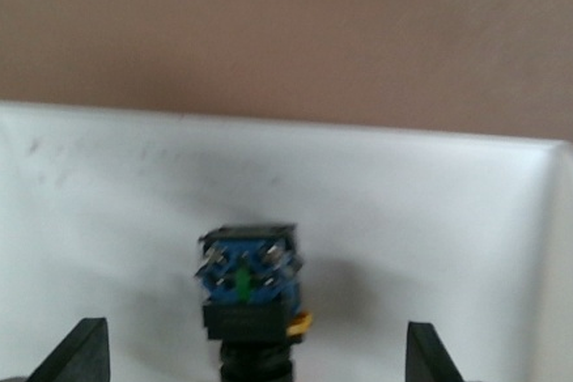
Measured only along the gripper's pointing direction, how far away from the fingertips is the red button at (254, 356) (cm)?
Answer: 2.3cm
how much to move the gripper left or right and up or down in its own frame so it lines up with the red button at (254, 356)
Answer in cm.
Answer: 0.4cm to the left / 2.1cm down
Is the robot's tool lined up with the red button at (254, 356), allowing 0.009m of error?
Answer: nope
